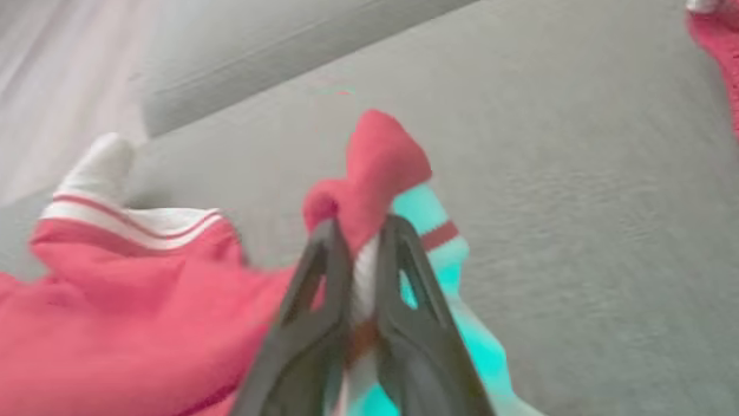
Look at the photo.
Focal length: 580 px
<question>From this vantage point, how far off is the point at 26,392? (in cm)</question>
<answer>21.1 cm</answer>
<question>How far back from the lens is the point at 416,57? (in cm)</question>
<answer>36.2 cm</answer>
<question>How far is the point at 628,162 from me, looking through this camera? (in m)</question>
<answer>0.242 m</answer>
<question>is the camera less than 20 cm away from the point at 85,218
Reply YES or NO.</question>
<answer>NO</answer>
